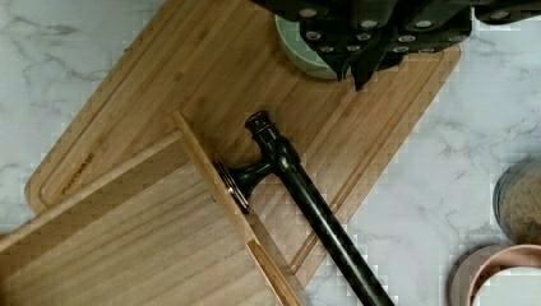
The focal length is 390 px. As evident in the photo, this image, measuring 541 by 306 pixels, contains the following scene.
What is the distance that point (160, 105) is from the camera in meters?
0.420

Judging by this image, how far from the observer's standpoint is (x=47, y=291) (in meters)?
0.380

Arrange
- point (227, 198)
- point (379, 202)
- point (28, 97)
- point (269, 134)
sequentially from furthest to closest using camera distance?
point (28, 97), point (379, 202), point (269, 134), point (227, 198)

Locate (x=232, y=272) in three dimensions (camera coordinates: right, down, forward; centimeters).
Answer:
(-4.2, 11.8, 37.8)

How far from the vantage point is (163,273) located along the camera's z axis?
1.247 feet

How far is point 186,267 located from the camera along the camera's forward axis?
38.0 cm

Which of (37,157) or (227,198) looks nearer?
(227,198)

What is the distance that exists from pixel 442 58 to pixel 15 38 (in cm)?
47.9

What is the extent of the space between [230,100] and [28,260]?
24.8 cm

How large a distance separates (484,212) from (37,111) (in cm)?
49.4

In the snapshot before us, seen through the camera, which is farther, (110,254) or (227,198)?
(110,254)

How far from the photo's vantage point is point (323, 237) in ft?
1.090

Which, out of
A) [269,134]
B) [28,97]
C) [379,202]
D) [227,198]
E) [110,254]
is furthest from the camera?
[28,97]

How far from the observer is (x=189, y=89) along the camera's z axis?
42.2cm

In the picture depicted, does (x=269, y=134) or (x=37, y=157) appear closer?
(x=269, y=134)

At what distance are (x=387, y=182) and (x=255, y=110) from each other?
158 millimetres

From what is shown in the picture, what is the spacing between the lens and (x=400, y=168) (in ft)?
1.363

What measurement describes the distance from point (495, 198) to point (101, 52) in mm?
455

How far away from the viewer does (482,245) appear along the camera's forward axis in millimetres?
403

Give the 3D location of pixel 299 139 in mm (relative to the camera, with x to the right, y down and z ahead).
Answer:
(24, -10, 408)

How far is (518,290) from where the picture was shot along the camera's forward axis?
13.27 inches

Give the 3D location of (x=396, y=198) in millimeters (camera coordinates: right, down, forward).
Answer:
(125, 51, 412)

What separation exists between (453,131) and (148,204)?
12.77 inches
